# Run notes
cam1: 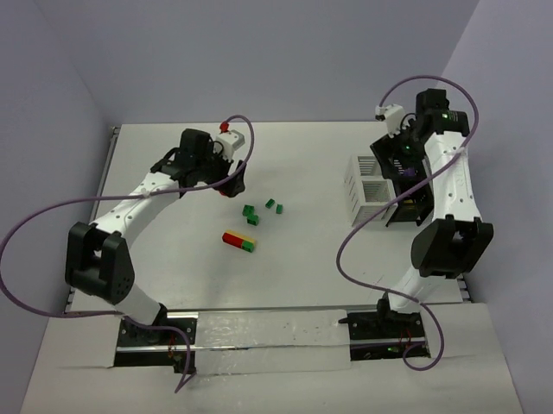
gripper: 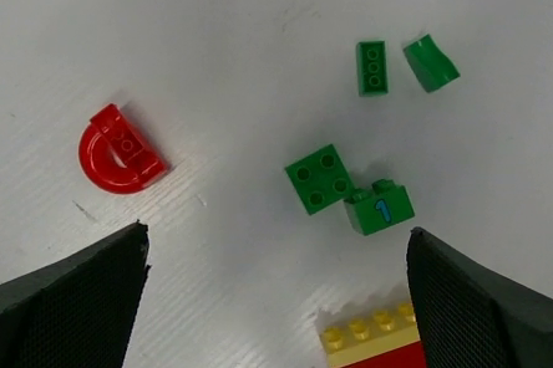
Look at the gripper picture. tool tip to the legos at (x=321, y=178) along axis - 9.8 cm
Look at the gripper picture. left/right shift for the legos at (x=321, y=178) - Right by 2.0 cm
